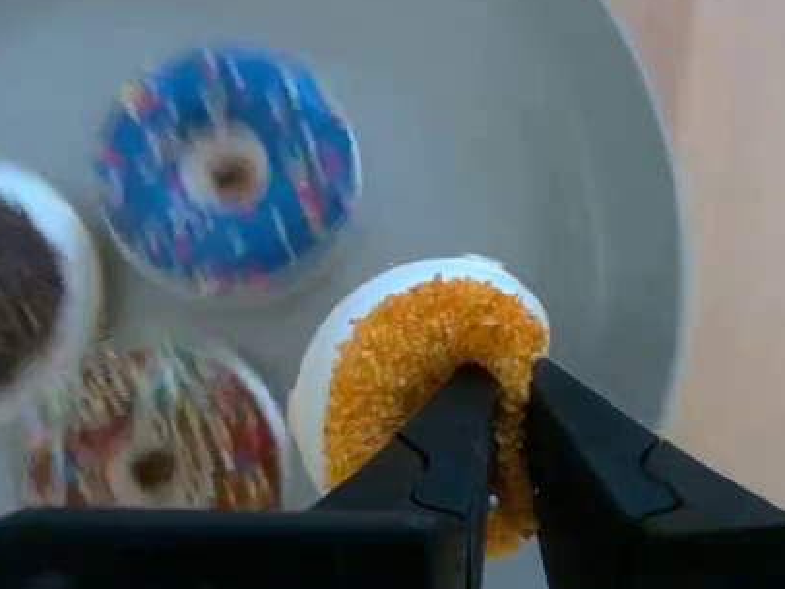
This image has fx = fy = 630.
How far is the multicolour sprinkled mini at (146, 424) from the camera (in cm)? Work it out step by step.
True span ≈ 4.1 cm
Edges: (30, 422), (282, 428)
Span in pixels = √((282 - 30)² + (428 - 422)²) = 252 px
Distance = focal length · true span / span in pixels = 630 · 4.1 / 252 = 10.2 cm
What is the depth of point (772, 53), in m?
0.157
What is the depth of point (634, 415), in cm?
11.5
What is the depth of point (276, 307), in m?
0.127
